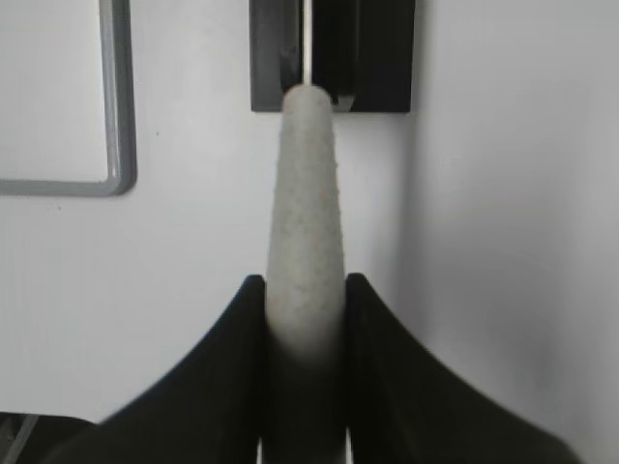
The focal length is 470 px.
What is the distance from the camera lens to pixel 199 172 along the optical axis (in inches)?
9.74

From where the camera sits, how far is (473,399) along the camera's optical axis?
0.069 metres

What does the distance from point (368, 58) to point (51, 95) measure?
0.157 metres

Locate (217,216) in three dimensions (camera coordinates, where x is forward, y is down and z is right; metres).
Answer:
(0.251, 0.001, -0.050)

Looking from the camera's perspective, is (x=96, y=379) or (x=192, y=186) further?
(x=96, y=379)

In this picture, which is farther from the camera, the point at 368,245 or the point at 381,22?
the point at 368,245

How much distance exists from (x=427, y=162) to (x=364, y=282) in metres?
0.140

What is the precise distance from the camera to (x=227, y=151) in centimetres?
24.4

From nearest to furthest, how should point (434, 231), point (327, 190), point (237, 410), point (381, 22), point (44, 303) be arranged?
point (237, 410) < point (327, 190) < point (381, 22) < point (434, 231) < point (44, 303)

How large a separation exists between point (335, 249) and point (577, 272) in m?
0.195

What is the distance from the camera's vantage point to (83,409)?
0.276 meters

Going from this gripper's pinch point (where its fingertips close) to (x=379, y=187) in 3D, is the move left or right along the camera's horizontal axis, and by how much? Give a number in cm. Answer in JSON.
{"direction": "right", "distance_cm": 3.6}

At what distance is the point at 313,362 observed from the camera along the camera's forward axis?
0.299 feet

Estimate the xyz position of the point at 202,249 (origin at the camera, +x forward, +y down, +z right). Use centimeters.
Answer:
(25.5, 1.9, -5.8)

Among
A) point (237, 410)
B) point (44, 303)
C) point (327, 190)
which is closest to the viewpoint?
point (237, 410)

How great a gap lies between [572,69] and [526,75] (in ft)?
0.068

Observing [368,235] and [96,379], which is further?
[96,379]

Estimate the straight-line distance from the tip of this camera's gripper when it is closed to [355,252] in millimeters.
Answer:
131

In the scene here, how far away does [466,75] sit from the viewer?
0.229 m

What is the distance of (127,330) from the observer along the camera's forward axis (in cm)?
26.6

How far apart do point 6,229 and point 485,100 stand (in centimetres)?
25.9

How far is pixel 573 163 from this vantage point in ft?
0.766

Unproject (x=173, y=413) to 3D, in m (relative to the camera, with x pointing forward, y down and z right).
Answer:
(0.066, 0.027, -0.019)

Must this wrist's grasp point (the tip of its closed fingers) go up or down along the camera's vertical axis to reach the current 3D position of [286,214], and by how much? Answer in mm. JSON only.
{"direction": "up", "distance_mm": 25}

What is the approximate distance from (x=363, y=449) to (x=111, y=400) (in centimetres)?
23.1

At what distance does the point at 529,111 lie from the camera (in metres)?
0.230

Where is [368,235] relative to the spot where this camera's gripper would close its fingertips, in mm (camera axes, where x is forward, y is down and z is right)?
(126, -14, 31)
